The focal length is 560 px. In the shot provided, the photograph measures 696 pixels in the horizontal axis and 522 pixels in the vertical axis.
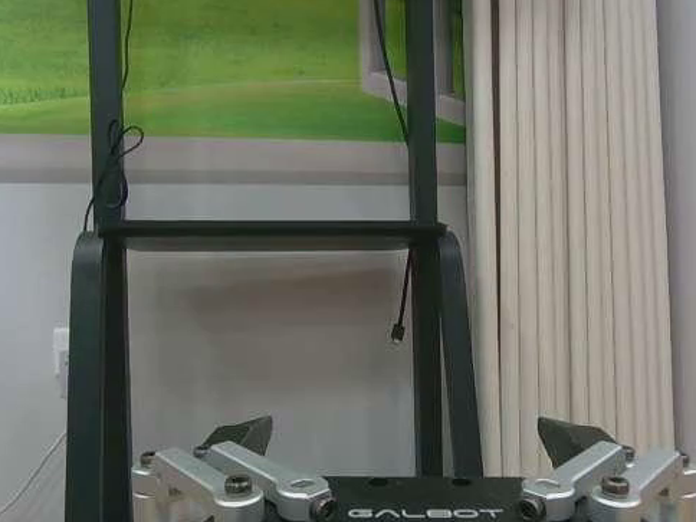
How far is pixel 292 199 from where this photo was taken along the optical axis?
3.587ft

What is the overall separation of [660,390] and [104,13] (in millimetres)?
1157

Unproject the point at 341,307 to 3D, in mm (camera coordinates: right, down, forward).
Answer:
(-11, 91, 1095)

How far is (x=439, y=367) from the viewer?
988mm

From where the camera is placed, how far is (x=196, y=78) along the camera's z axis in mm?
1080

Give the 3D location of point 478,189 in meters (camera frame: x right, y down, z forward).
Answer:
(0.233, -0.127, 1.004)

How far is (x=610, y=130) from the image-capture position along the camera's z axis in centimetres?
102.5

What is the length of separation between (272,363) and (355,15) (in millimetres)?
693

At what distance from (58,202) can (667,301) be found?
3.712ft

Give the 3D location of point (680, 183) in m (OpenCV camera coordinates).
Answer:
(0.627, -0.147, 1.033)

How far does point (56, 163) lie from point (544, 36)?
0.90m

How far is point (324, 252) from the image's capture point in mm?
1094

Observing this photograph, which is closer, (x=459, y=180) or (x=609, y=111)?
(x=609, y=111)

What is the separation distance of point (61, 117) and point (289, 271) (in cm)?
48.7

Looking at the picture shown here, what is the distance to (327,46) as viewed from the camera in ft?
3.65

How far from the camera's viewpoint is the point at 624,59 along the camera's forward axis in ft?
3.40

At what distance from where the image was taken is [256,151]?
108.8 centimetres

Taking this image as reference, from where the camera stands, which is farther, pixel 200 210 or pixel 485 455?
pixel 200 210

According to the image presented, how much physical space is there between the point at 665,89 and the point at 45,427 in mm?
1320

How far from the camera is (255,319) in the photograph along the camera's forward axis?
107.4cm
